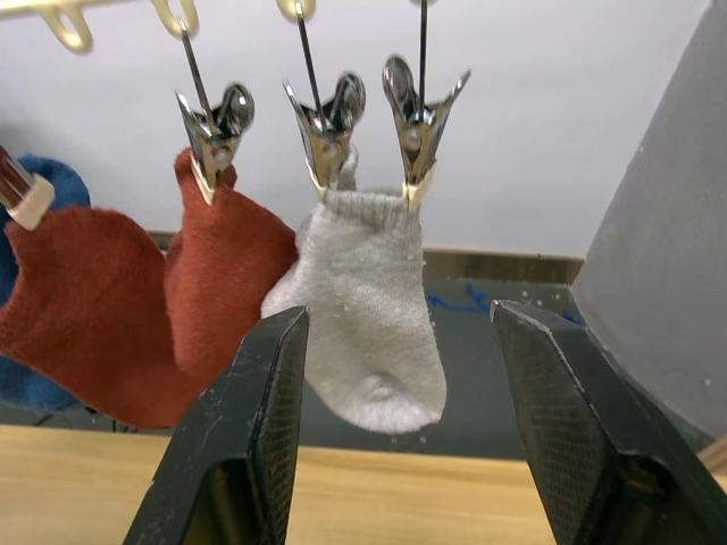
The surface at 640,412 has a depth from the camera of 61 mm.
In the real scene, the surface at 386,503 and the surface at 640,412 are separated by 282 mm, point to point.
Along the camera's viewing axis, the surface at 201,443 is 61 mm out.
